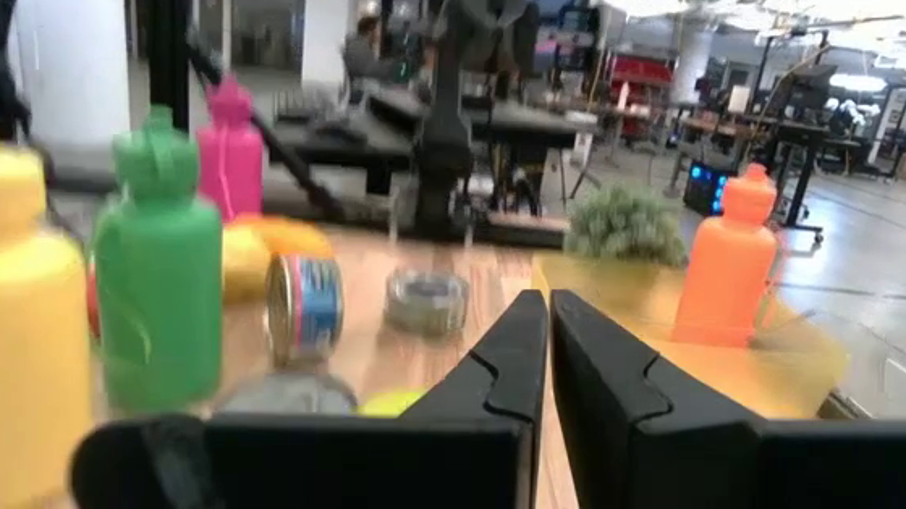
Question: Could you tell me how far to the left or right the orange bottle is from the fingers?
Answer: 0.212 metres right.

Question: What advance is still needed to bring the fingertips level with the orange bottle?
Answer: Approx. 0.360 metres.

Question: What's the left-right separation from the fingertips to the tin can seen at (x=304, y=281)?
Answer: 0.160 metres left.

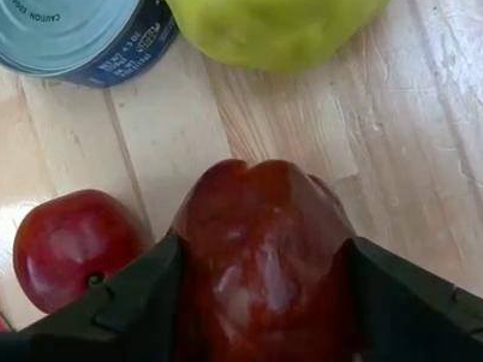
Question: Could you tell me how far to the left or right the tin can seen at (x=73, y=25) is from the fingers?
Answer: 0.065 metres left.

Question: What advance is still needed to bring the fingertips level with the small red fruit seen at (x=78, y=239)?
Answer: Approx. 0.024 metres.

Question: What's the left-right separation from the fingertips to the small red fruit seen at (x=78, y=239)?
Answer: 0.062 metres left.

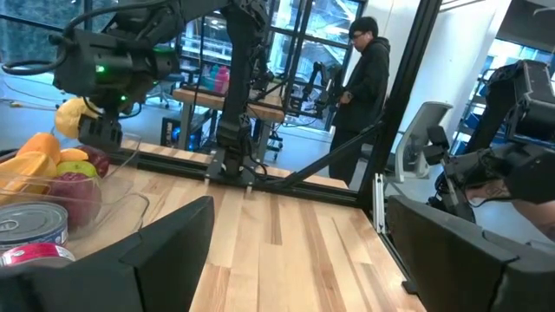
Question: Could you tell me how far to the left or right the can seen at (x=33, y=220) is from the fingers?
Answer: 0.312 metres left.

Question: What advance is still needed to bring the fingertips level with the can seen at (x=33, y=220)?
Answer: Approx. 0.196 metres.

